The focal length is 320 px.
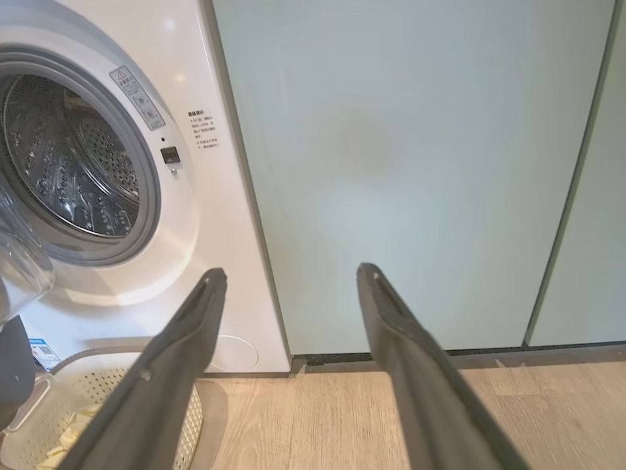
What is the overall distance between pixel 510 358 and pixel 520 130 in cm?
48.6

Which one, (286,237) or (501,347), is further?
(501,347)

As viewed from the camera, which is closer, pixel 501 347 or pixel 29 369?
pixel 29 369

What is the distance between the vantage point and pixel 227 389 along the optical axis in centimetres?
65.1

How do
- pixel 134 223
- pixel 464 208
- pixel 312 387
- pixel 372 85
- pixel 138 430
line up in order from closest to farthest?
pixel 138 430, pixel 372 85, pixel 464 208, pixel 134 223, pixel 312 387

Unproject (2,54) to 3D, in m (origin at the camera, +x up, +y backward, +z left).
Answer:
(0.232, -0.363, 0.398)

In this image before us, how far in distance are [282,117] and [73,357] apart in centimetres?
59.6

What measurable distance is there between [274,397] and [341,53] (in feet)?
1.968

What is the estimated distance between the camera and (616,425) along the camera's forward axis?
52.2 centimetres

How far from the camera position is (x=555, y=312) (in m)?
0.536

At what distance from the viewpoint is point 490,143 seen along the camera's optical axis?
0.398 meters

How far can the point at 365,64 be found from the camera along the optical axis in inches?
13.91

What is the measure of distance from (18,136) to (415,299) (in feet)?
2.307

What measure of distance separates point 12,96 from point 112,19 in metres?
0.263

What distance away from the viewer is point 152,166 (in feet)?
1.449

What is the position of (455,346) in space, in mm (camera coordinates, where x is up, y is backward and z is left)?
(-200, -588, -254)

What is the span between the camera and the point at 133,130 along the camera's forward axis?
1.354 ft

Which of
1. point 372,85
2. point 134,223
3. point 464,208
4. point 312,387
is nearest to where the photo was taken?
point 372,85

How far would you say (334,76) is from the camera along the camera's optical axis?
36.0cm

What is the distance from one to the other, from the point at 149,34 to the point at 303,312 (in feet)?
1.466

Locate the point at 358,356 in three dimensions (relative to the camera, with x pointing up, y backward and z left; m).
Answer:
(-0.242, -0.647, -0.089)

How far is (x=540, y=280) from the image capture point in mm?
504

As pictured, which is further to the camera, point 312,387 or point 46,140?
point 312,387
